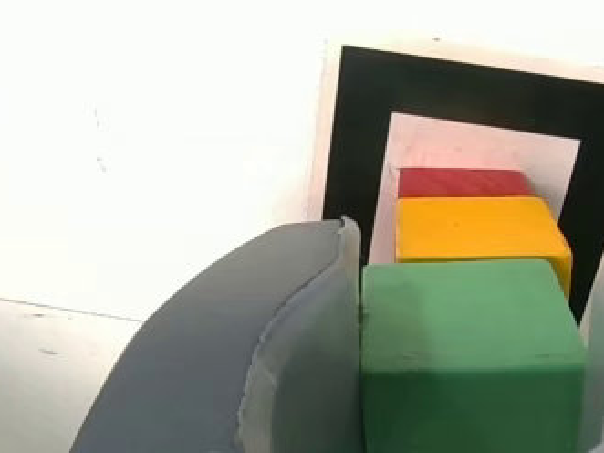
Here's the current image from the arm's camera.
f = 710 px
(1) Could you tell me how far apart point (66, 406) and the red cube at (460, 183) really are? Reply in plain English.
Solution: My estimate is 185 millimetres.
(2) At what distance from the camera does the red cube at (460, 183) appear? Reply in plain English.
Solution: Its depth is about 227 millimetres.
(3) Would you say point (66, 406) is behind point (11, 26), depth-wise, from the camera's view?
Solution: Yep.
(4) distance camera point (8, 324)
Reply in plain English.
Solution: The camera is 283 millimetres from point (8, 324).
